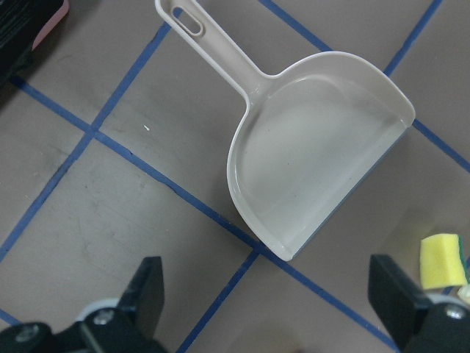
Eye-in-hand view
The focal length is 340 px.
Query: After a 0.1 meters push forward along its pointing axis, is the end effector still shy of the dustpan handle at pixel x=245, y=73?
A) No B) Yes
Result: B)
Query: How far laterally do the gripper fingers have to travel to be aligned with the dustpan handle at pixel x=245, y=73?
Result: 0.011 meters to the left.
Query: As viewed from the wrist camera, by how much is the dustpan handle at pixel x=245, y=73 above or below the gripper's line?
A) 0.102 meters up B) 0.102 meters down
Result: A)
